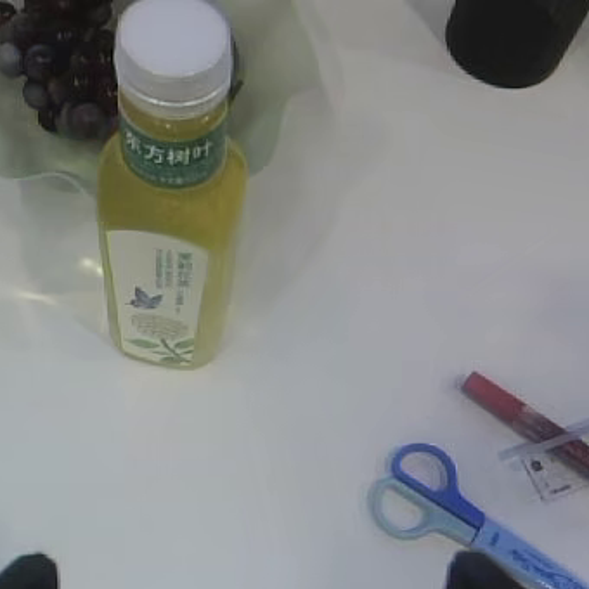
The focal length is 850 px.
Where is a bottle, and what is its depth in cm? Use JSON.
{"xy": [172, 177], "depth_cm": 32.5}
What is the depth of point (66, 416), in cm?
44.6
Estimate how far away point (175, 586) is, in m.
0.417
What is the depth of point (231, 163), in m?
0.347
